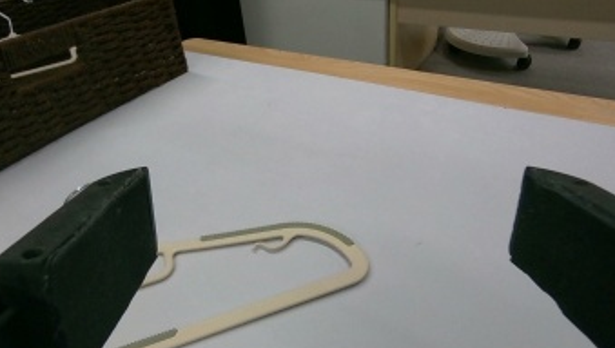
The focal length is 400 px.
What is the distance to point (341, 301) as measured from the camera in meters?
0.259

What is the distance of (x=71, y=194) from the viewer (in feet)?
1.236

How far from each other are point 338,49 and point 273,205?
1.423m

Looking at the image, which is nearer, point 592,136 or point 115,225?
point 115,225

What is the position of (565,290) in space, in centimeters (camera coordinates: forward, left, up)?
(8.1, -5.2, -2.4)

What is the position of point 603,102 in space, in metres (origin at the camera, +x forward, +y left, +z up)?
(0.440, -0.327, 0.080)

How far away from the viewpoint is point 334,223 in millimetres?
313

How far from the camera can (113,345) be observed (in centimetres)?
24.9

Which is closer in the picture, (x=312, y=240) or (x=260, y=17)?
(x=312, y=240)

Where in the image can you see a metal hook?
(11, 29)

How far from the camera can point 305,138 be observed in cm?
41.2

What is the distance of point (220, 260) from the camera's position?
29.6 centimetres

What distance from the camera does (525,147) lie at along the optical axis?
0.364 meters

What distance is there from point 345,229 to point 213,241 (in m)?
0.103

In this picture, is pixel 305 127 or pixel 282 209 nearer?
pixel 282 209

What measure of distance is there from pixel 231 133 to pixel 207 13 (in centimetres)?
131.3

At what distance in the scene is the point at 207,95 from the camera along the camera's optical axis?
51.8 cm

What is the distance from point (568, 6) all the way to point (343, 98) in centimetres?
111.6
